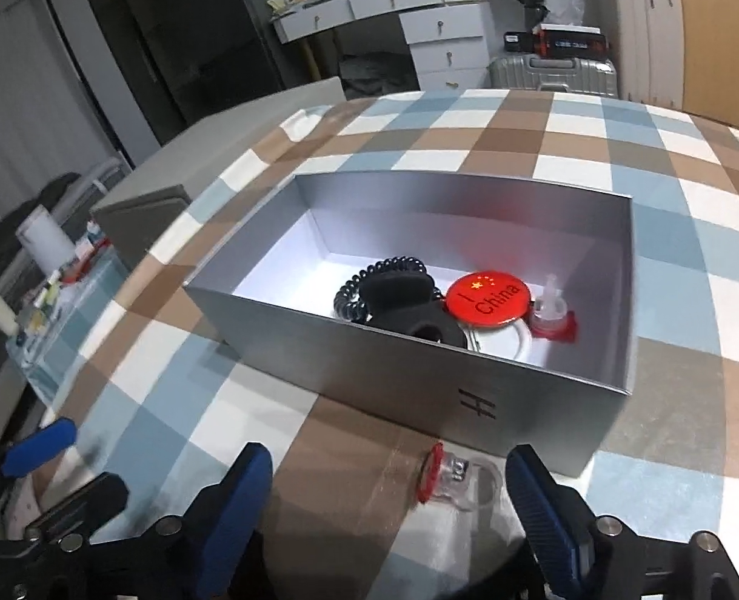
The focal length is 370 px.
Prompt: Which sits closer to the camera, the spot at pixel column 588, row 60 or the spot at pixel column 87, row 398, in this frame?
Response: The spot at pixel column 87, row 398.

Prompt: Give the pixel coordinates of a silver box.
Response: column 502, row 401

